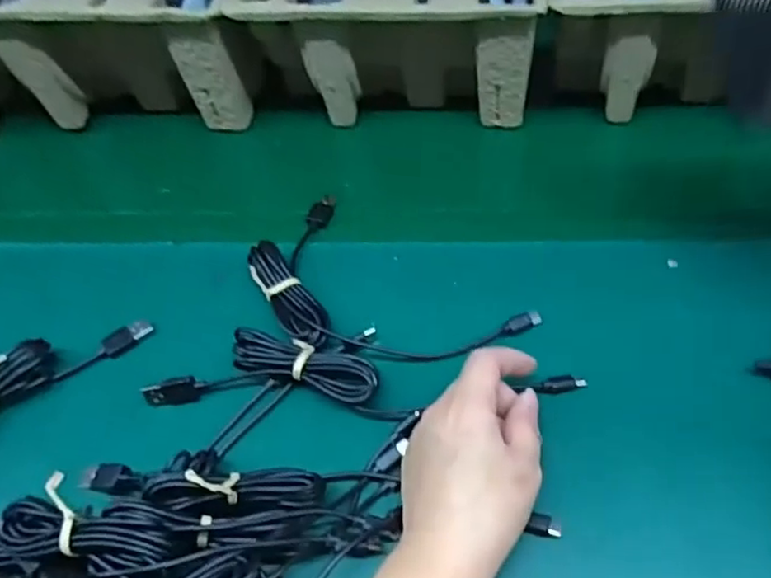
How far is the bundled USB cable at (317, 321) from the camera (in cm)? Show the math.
Edge pixels: (247, 257), (541, 323)
True span: about 19.5 cm
Span in the image = sqrt((541 - 247)^2 + (323 - 257)^2) = 301 px
Focal length: about 640 px
Distance from the camera = focal length * true span / span in the image = 640 * 19.5 / 301 = 41.5 cm
